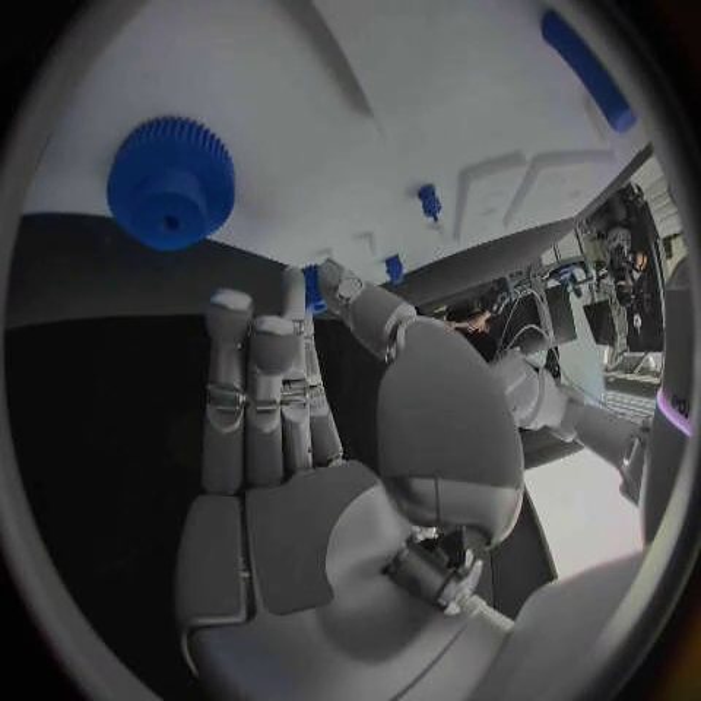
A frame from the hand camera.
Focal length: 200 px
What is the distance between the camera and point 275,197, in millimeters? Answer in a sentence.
From the viewpoint of this photo, point 275,197 is 98 mm away.
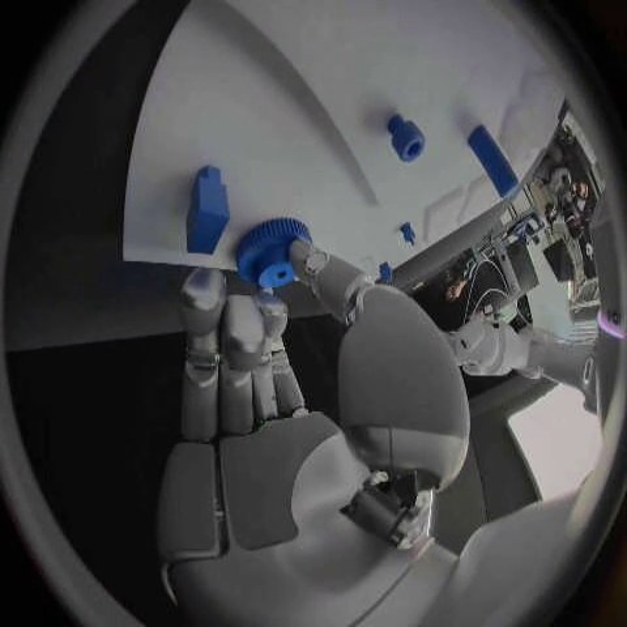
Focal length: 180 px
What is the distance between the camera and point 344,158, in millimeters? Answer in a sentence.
From the viewpoint of this photo, point 344,158 is 82 mm away.
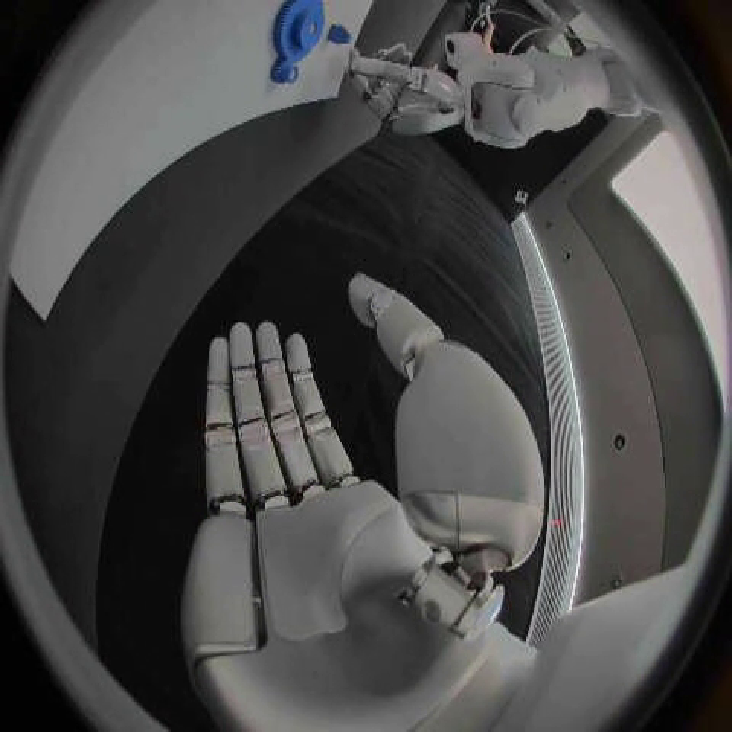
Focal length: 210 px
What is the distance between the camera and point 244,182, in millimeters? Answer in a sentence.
From the viewpoint of this photo, point 244,182 is 177 mm away.
